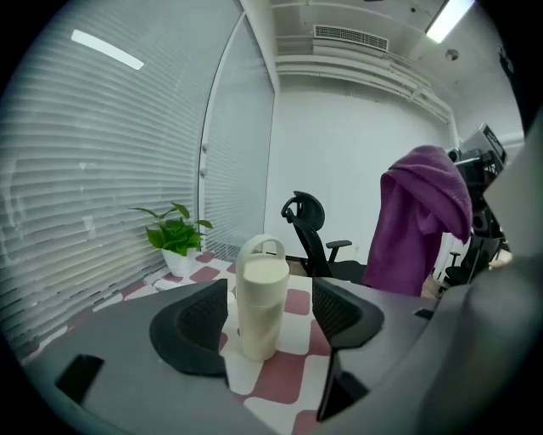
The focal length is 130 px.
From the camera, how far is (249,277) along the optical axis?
0.368ft

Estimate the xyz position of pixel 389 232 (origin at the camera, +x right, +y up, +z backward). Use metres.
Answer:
(0.143, -0.019, -0.126)

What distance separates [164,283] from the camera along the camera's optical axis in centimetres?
27.2

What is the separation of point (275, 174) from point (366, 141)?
1429 millimetres

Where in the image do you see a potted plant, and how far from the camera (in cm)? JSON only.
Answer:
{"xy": [176, 233], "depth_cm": 31.7}

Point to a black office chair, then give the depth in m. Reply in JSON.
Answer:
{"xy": [310, 229], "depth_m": 0.473}

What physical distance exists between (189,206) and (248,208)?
635 millimetres

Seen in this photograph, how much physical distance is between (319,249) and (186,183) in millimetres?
590

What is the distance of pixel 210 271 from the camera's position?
0.375m

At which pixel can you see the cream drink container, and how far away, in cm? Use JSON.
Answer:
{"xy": [260, 306], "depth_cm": 11.1}

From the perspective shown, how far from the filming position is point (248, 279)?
0.109m

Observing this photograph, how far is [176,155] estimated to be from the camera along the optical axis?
0.377 metres

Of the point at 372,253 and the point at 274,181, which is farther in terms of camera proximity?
the point at 274,181

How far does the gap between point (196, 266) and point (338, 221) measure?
65.00 inches

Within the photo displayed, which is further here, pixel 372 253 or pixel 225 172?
pixel 225 172

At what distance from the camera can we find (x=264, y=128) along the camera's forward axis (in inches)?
48.91

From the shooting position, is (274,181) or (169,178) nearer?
(169,178)

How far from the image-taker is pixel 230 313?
0.233 metres

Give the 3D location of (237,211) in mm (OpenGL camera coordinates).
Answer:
(-254, 40, -915)

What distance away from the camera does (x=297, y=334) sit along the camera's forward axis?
19.7cm
